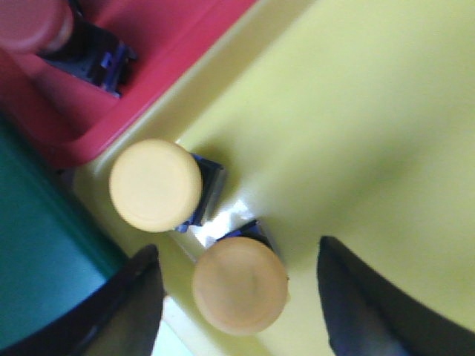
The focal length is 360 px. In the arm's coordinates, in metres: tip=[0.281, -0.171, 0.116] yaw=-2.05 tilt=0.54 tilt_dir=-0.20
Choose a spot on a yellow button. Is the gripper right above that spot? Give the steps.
Yellow button: pixel (240, 284)
Where the gripper would land: (251, 262)
Gap right in the picture ≈ -0.004 m
Gap up in the picture ≈ -0.008 m
Picture right, in the arm's axes = (cos(yaw), sin(yaw)) = (cos(-2.05), sin(-2.05)) = (-0.461, -0.887)
Picture up, in the arm's axes = (-sin(yaw), cos(yaw)) = (0.887, -0.461)
Move = gap right * picture right + gap up * picture up = -0.004 * (-0.461, -0.887) + (-0.008) * (0.887, -0.461) = (-0.005, 0.007) m
Target = tip + move = (0.281, -0.171) + (-0.005, 0.007) = (0.276, -0.164) m
Length of the move = sqrt((-0.005)^2 + 0.007^2) = 0.009 m
Lined up (within 0.02 m)? 0.009 < 0.02, so yes
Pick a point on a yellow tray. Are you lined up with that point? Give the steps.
Yellow tray: pixel (356, 126)
Where the gripper would land: (251, 262)
Gap right in the picture ≈ 0.054 m
Gap up in the picture ≈ 0.068 m
Picture right, in the arm's axes = (cos(yaw), sin(yaw)) = (cos(-2.05), sin(-2.05)) = (-0.461, -0.887)
Picture up, in the arm's axes = (-sin(yaw), cos(yaw)) = (0.887, -0.461)
Move = gap right * picture right + gap up * picture up = 0.054 * (-0.461, -0.887) + 0.068 * (0.887, -0.461) = (0.035, -0.079) m
Target = tip + move = (0.281, -0.171) + (0.035, -0.079) = (0.316, -0.250) m
Length of the move = sqrt(0.035^2 + (-0.079)^2) = 0.086 m
Lined up (within 0.02 m)? 0.086 >= 0.02, so no
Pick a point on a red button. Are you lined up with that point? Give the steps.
Red button: pixel (29, 24)
Where the gripper would land: (251, 262)
Gap right in the picture ≈ -0.087 m
Gap up in the picture ≈ 0.101 m
Picture right, in the arm's axes = (cos(yaw), sin(yaw)) = (cos(-2.05), sin(-2.05)) = (-0.461, -0.887)
Picture up, in the arm's axes = (-sin(yaw), cos(yaw)) = (0.887, -0.461)
Move = gap right * picture right + gap up * picture up = -0.087 * (-0.461, -0.887) + 0.101 * (0.887, -0.461) = (0.130, 0.031) m
Target = tip + move = (0.281, -0.171) + (0.130, 0.031) = (0.411, -0.140) m
Length of the move = sqrt(0.130^2 + 0.031^2) = 0.134 m
Lined up (within 0.02 m)? 0.134 >= 0.02, so no
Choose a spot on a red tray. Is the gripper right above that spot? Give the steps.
Red tray: pixel (174, 52)
Where the gripper would land: (251, 262)
Gap right in the picture ≈ -0.041 m
Gap up in the picture ≈ 0.106 m
Picture right, in the arm's axes = (cos(yaw), sin(yaw)) = (cos(-2.05), sin(-2.05)) = (-0.461, -0.887)
Picture up, in the arm's axes = (-sin(yaw), cos(yaw)) = (0.887, -0.461)
Move = gap right * picture right + gap up * picture up = -0.041 * (-0.461, -0.887) + 0.106 * (0.887, -0.461) = (0.113, -0.012) m
Target = tip + move = (0.281, -0.171) + (0.113, -0.012) = (0.394, -0.183) m
Length of the move = sqrt(0.113^2 + (-0.012)^2) = 0.114 m
Lined up (within 0.02 m)? 0.114 >= 0.02, so no
